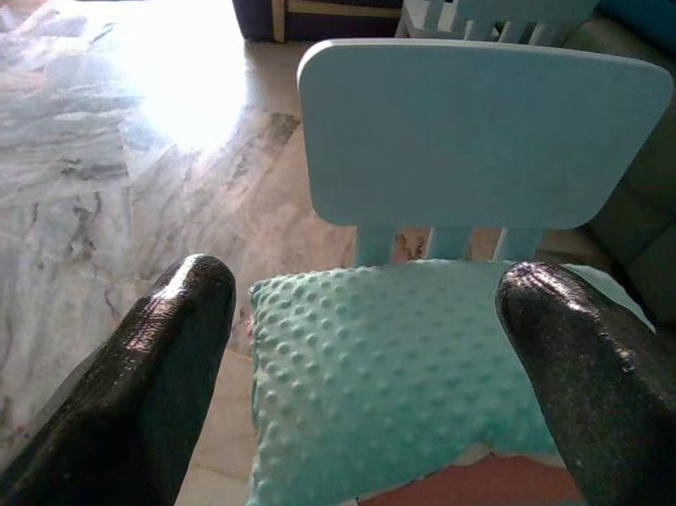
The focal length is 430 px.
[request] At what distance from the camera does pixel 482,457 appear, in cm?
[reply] 37.6
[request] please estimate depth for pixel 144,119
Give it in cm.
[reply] 139.8
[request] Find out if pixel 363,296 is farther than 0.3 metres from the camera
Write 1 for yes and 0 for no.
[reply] 1
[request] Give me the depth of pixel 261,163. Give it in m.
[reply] 1.298
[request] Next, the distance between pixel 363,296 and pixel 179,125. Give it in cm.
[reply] 119.7
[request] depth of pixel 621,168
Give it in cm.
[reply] 47.6
